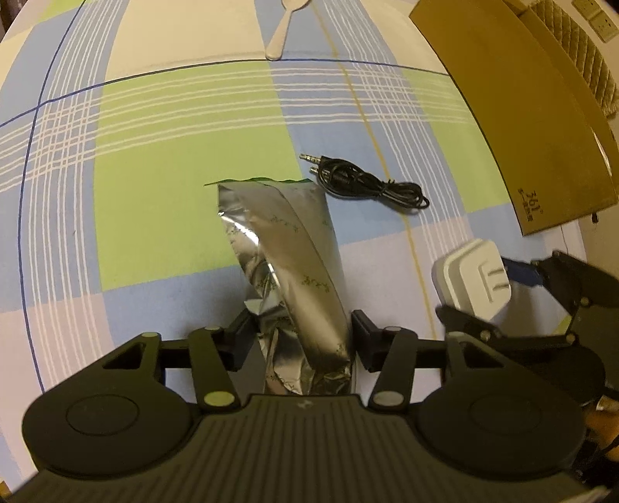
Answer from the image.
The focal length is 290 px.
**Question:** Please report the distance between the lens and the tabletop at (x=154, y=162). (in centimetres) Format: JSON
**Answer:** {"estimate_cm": 17.1}

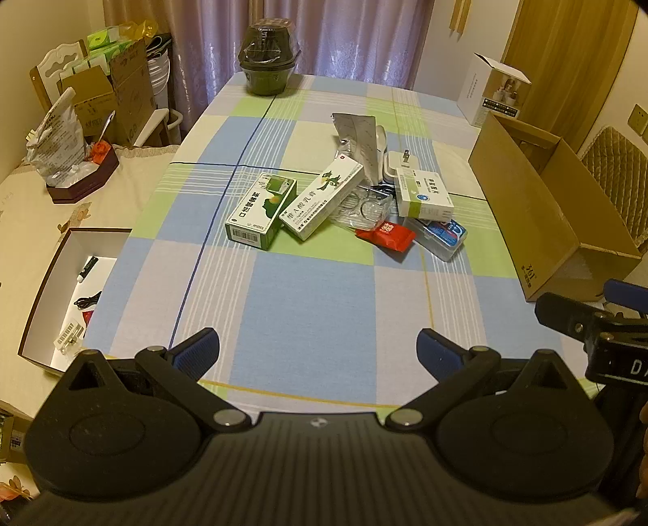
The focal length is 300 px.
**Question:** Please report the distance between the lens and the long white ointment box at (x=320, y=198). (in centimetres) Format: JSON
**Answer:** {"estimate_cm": 37.8}

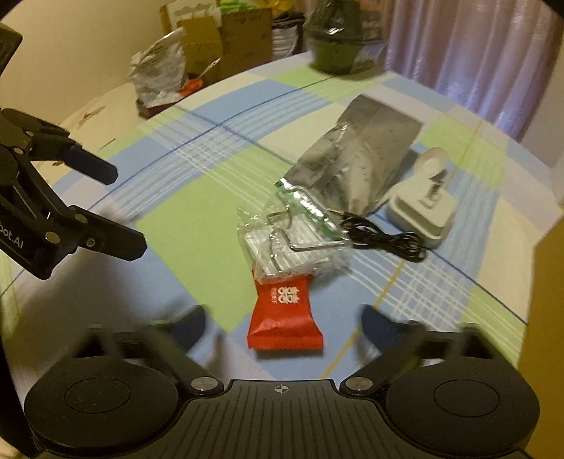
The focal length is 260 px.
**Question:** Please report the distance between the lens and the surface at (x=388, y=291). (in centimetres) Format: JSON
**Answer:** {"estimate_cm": 19.7}

